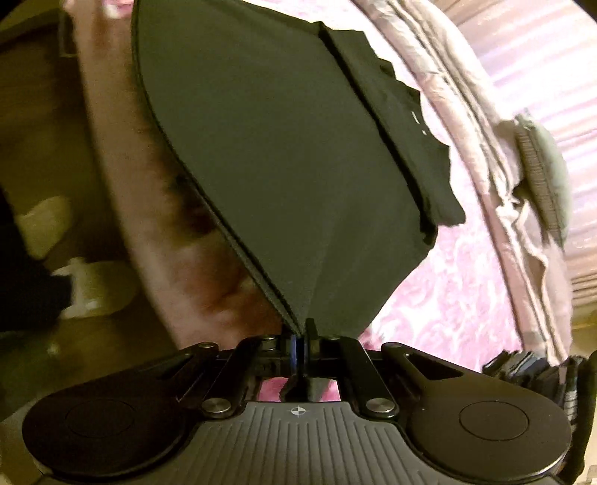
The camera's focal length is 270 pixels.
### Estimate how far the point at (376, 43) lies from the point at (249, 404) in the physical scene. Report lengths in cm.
76.6 centimeters

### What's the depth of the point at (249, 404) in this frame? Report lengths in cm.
6.0 centimeters

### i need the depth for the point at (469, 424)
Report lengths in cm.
4.6 centimeters

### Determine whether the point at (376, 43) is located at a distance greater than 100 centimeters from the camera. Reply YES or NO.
NO

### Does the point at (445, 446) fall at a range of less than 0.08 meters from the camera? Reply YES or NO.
YES

